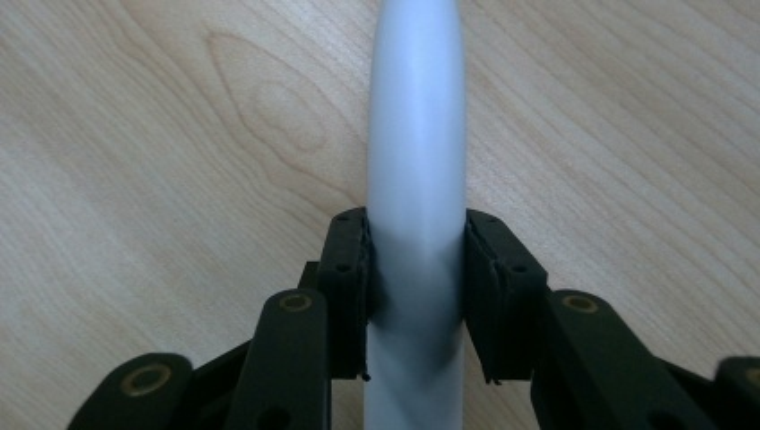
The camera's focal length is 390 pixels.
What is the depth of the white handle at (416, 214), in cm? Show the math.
True size ≈ 2.1 cm
Edges: (368, 214), (465, 215)
Size in pixels = √((465 − 368)² + (215 − 214)²) = 97 px
Distance = focal length × true size / size in pixels = 390 × 2.1 / 97 = 8.4 cm
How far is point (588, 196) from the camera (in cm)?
11.0
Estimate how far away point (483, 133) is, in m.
0.110
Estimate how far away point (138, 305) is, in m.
0.114
